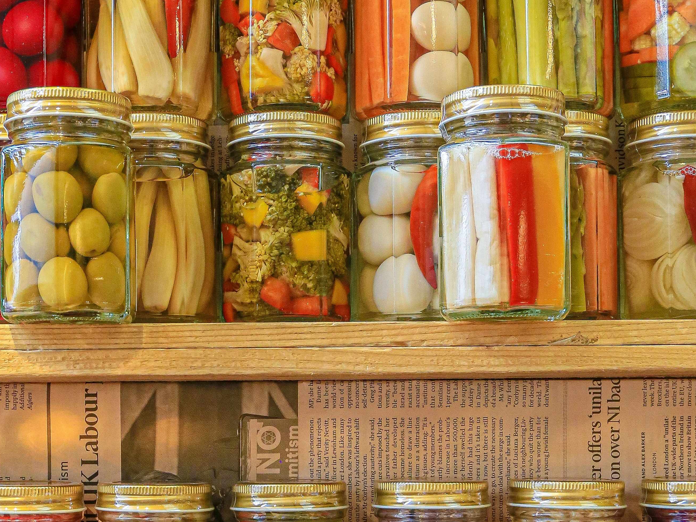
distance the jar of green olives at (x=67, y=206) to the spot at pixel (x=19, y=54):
115 mm
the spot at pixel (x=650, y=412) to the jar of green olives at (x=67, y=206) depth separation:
158 mm
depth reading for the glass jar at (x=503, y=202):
665 mm
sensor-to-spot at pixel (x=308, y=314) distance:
711 mm
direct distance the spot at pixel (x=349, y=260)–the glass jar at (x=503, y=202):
102 mm
